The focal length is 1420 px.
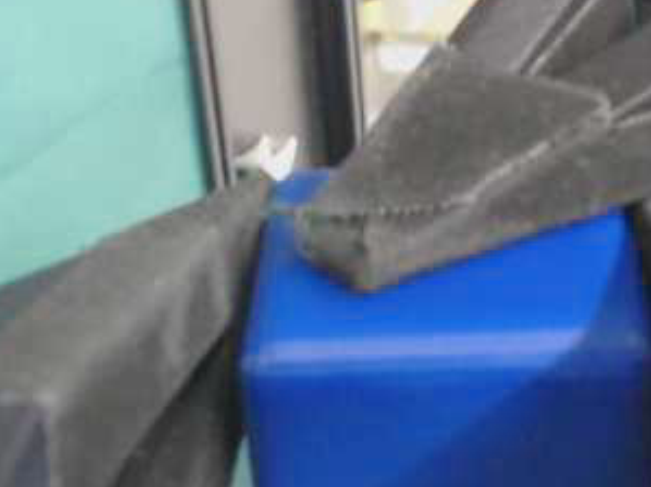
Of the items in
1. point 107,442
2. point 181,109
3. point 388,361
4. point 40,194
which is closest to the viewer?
point 107,442

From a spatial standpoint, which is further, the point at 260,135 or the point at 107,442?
the point at 260,135

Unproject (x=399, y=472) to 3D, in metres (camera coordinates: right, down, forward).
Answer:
(0.007, 0.021, 0.128)

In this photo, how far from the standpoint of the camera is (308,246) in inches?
5.27

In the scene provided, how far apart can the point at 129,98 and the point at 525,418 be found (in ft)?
1.606

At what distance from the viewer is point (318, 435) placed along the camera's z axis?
12.7cm

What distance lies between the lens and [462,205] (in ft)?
0.432

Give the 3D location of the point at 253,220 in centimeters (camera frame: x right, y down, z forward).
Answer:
(-0.7, -0.2, 14.1)

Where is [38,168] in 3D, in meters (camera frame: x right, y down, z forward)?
(-0.109, -0.029, 0.551)

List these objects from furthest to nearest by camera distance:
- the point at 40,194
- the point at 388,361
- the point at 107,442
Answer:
the point at 40,194
the point at 388,361
the point at 107,442

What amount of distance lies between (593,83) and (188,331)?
50 mm

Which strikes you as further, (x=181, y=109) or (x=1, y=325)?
(x=181, y=109)

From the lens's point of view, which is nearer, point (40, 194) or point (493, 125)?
point (493, 125)

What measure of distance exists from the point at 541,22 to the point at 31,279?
0.220 ft

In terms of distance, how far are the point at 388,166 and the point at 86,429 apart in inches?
1.99

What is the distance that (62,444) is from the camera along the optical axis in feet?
0.305

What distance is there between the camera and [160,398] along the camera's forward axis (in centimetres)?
11.3

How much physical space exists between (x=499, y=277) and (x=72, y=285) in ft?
0.135

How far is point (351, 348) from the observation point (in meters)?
0.125

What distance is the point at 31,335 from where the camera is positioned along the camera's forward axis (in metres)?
0.103

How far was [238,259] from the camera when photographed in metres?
0.134

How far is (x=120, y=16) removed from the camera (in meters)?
0.582
